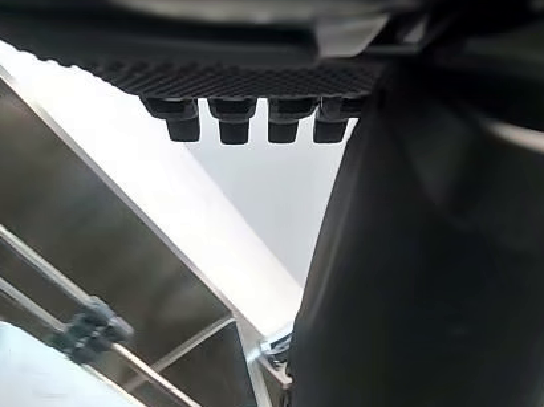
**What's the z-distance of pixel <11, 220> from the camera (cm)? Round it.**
36 cm

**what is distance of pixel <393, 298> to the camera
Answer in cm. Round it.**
5 cm

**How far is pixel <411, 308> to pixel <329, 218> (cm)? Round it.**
2 cm

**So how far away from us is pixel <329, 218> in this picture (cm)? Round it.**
7 cm

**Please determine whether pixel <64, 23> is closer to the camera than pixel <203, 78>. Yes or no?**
Yes

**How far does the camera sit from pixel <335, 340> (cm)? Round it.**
6 cm

